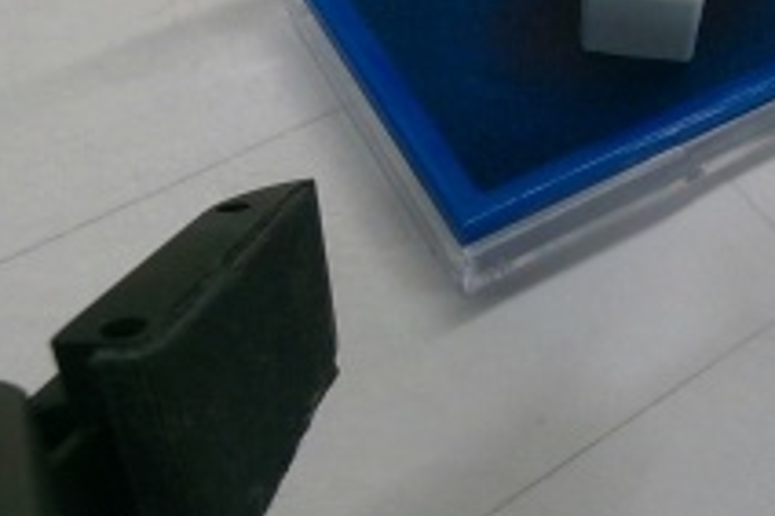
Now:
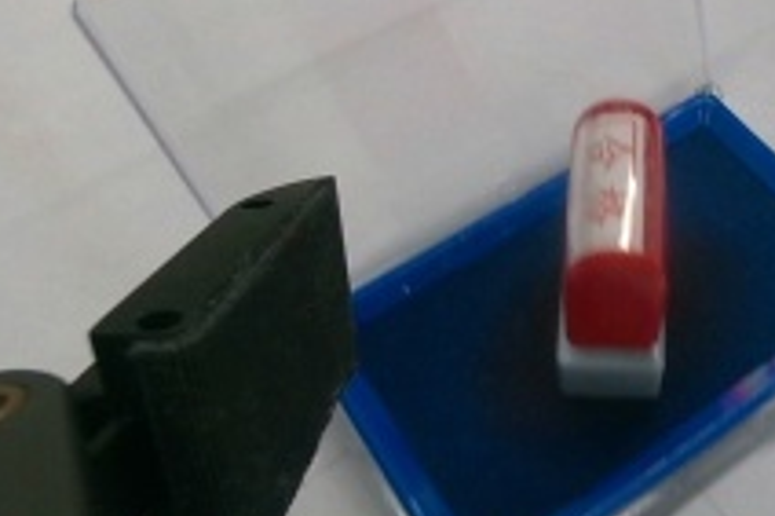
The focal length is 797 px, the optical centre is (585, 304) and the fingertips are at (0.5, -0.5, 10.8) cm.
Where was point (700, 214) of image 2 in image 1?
out of view
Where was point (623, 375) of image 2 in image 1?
[657, 5]
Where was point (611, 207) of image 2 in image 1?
out of view
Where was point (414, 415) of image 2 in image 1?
[416, 53]
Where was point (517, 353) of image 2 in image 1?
[536, 9]
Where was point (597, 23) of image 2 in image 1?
out of view
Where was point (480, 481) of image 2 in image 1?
[484, 118]
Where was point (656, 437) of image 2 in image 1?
[686, 96]
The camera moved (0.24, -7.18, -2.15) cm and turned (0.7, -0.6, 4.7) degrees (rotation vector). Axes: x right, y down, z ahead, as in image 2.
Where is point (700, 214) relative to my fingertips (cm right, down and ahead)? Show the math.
In image 1: out of view, so can't triangulate
Depth by eye ≈ 21.3 cm
Right of the camera = (x − centre x) × depth / focal length = (700 − 585) × 21.3 / 797 = 3.1 cm
Down from the camera = (y − centre y) × depth / focal length = (214 − 304) × 21.3 / 797 = -2.4 cm
Offset = (right, down, depth) − fingertips = (3.1, -2.4, 21.3) − (0.5, -0.5, 10.8) = (2.6, -1.9, 10.5) cm
Would the fingertips close on that exact spot? no
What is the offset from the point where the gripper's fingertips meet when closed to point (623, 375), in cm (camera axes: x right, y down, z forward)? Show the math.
In image 1: (657, 5)
Lens distortion: small
Without the rotation = (657, 5) rotated by (-0.7, 0.6, -4.7) degrees = (641, 11)
Parallax in y = 11 − 375 = -364 px
Pixels from centre = 11 − 304 = -293 px
Depth = (focal length × move down − pixels from centre × move ahead) / parallax = (797 × (-7.18) − (-293) × (-2.15)) / (-364) = (-5722.46 − 629.95) / (-364) = -6352.41 / (-364) = 17.5 cm
Right of the camera = (x − centre x) × depth / focal length = (623 − 585) × 17.5 / 797 = 0.8 cm
Down from the camera = (y − centre y) × depth / focal length = (375 − 304) × 17.5 / 797 = 1.6 cm
Offset = (right, down, depth) − fingertips = (0.8, 1.6, 17.5) − (0.5, -0.5, 10.8) = (0.3, 2.1, 6.7) cm
Would the fingertips close on that exact spot? no
